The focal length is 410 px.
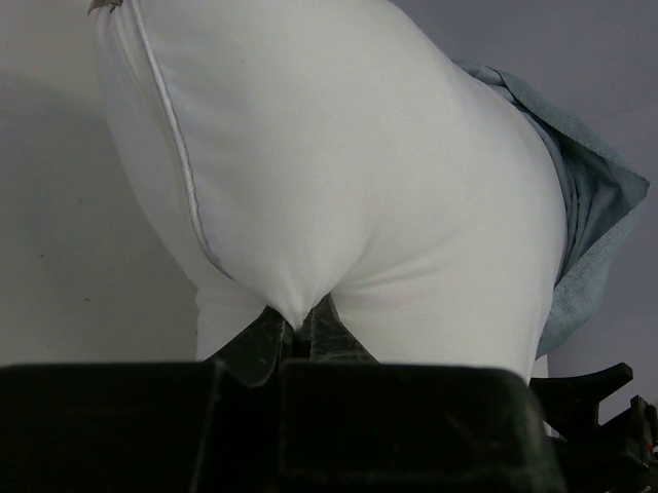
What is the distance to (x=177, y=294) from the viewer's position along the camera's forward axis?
1.169 ft

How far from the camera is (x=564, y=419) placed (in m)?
0.39

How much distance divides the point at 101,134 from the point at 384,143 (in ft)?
0.98

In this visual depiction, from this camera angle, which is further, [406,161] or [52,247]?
[52,247]

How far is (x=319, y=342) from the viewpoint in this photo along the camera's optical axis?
90 millimetres

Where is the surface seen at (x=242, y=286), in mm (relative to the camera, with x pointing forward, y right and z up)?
(116, -24, -12)

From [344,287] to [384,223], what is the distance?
0.03 meters

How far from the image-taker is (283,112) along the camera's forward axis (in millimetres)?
120

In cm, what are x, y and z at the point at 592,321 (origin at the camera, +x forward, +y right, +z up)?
(72.0, 48.5, -14.4)

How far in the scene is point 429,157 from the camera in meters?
0.16

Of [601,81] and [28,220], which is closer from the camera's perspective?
[28,220]

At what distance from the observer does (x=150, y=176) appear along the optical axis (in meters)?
0.12

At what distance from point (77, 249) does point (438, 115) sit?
0.29m

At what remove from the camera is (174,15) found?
0.380 feet

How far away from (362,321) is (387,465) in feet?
0.36

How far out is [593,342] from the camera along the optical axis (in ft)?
2.34

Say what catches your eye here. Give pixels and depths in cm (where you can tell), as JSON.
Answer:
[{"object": "pillowcase", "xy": [601, 205]}, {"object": "pillow", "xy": [339, 185], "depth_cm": 12.7}]

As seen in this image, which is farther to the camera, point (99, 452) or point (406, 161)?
point (406, 161)
